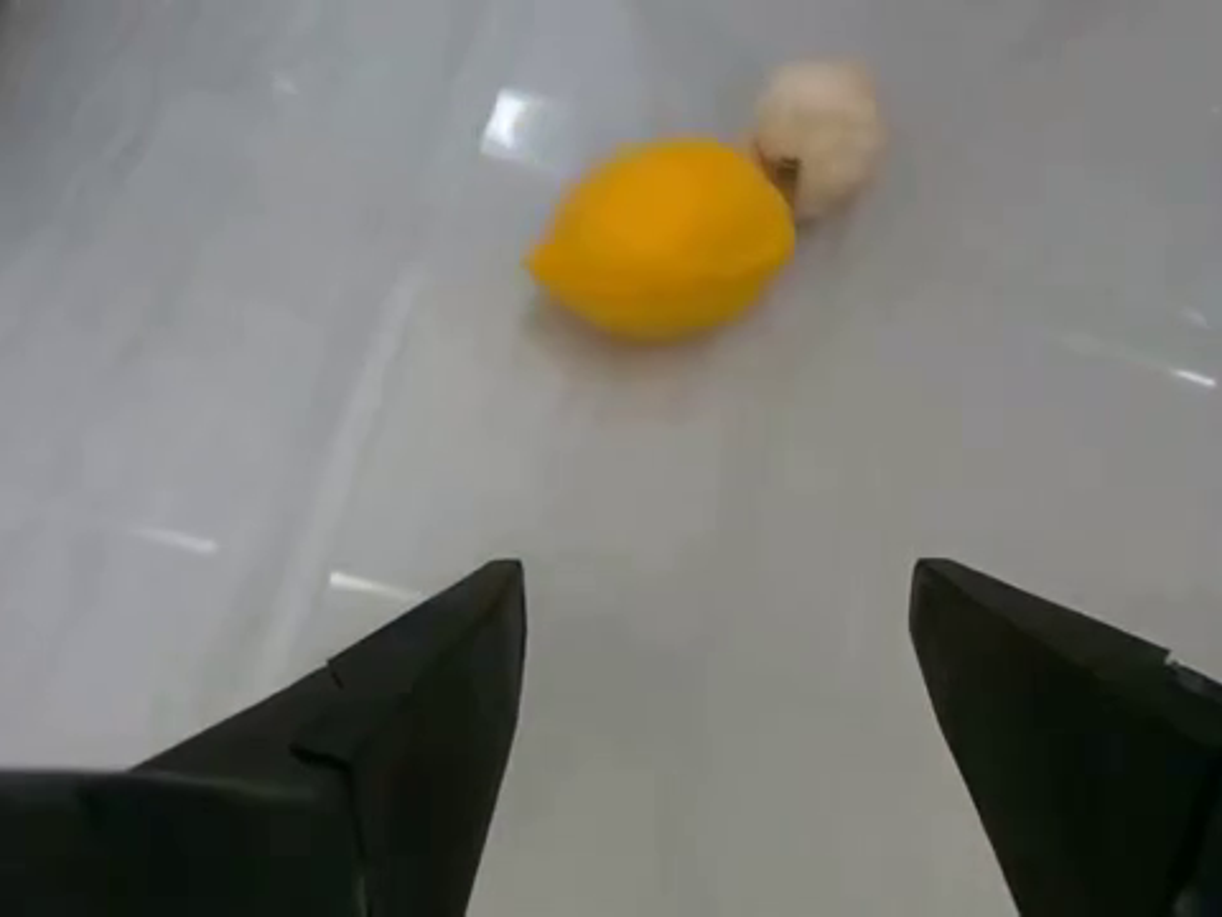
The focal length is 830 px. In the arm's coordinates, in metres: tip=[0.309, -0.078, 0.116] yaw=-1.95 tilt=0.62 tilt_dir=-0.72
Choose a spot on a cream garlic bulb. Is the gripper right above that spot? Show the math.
Cream garlic bulb: at (815, 128)
Spot straight below the gripper: (579, 638)
Offset right in the image ≈ 0.057 m
Offset up in the image ≈ 0.135 m
Image right, in the arm's axes = (cos(yaw), sin(yaw)) = (cos(-1.95), sin(-1.95)) = (-0.370, -0.929)
Image up, in the arm's axes = (-sin(yaw), cos(yaw)) = (0.929, -0.370)
Move = offset right × image right + offset up × image up = 0.057 × (-0.370, -0.929) + 0.135 × (0.929, -0.370) = (0.104, -0.103) m
Goal = tip + move = (0.309, -0.078) + (0.104, -0.103) = (0.413, -0.181) m
Distance to move = √(0.104² + (-0.103)²) = 0.146 m
Lined up (within 0.02 m)? 0.146 ≥ 0.02, so no
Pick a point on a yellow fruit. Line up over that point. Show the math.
Yellow fruit: at (663, 235)
Spot straight below the gripper: (579, 638)
Offset right in the image ≈ 0.013 m
Offset up in the image ≈ 0.097 m
Image right, in the arm's axes = (cos(yaw), sin(yaw)) = (cos(-1.95), sin(-1.95)) = (-0.370, -0.929)
Image up, in the arm's axes = (-sin(yaw), cos(yaw)) = (0.929, -0.370)
Move = offset right × image right + offset up × image up = 0.013 × (-0.370, -0.929) + 0.097 × (0.929, -0.370) = (0.085, -0.048) m
Goal = tip + move = (0.309, -0.078) + (0.085, -0.048) = (0.394, -0.126) m
Distance to move = √(0.085² + (-0.048)²) = 0.098 m
Lined up already (within 0.02 m)? 0.098 ≥ 0.02, so no
